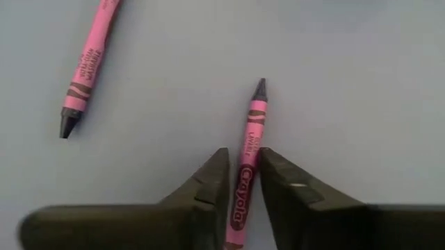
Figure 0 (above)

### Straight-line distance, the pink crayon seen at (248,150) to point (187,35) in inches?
2.5 inches

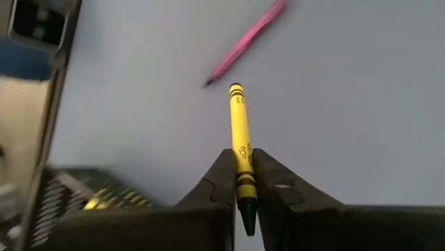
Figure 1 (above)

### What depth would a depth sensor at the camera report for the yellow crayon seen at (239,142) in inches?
4.1 inches

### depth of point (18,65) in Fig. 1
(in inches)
9.3 inches

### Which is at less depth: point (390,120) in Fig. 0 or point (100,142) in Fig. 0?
point (100,142) in Fig. 0

